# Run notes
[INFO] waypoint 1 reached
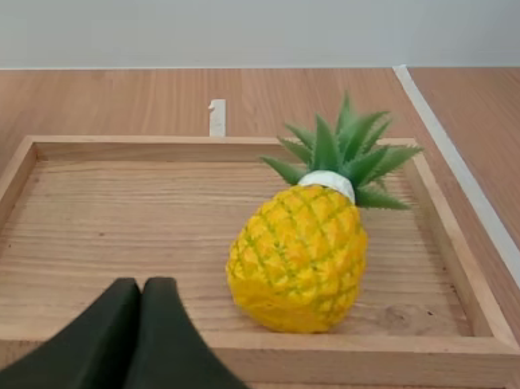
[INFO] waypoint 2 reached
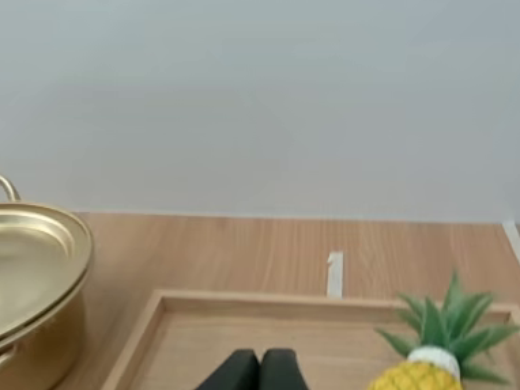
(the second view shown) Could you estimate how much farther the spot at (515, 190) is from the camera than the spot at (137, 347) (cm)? 12.3 cm
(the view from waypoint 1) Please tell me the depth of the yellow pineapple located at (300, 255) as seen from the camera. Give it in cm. 21.6 cm
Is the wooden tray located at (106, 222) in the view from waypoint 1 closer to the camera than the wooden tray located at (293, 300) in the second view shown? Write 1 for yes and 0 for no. 1
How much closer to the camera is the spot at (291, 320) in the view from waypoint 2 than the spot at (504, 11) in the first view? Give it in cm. 8.4 cm
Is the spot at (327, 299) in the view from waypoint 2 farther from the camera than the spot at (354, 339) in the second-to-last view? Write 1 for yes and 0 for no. 1
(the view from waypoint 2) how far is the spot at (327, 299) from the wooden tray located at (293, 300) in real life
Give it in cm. 2.4 cm
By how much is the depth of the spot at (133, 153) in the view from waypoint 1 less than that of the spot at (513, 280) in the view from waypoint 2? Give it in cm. 6.4 cm
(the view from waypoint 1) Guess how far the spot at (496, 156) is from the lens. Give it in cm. 38.2 cm
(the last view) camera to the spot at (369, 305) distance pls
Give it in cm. 36.1 cm
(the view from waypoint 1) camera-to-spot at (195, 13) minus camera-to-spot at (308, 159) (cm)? 14.0 cm
